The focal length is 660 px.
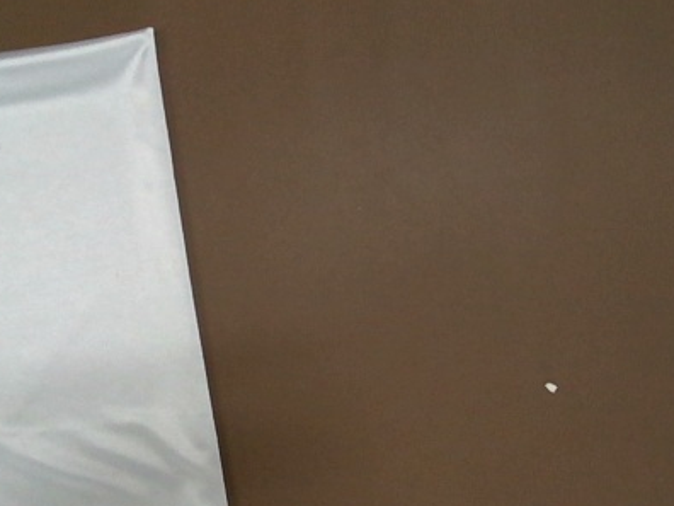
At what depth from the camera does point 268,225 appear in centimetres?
57.8

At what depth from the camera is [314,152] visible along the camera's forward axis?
580mm

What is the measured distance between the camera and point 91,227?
567mm

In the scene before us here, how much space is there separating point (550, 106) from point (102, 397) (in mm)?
467

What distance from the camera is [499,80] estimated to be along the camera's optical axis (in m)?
0.588

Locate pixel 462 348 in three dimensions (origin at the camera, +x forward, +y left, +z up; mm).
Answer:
(585, -111, -85)

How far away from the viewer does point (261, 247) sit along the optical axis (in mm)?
577

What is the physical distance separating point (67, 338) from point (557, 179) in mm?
451

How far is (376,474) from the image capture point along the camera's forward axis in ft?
1.906

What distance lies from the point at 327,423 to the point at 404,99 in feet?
0.953

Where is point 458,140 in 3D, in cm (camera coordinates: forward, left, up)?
(58.6, -10.4, 9.6)

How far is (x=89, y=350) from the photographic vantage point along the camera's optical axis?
0.567 metres

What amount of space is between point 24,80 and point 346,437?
41.7 centimetres

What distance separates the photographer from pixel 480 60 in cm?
58.7

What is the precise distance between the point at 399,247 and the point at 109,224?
253 mm

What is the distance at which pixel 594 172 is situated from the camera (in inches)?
23.28

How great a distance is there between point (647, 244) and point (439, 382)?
0.219m

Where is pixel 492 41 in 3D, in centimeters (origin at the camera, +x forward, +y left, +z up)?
(58.8, -13.3, 17.9)
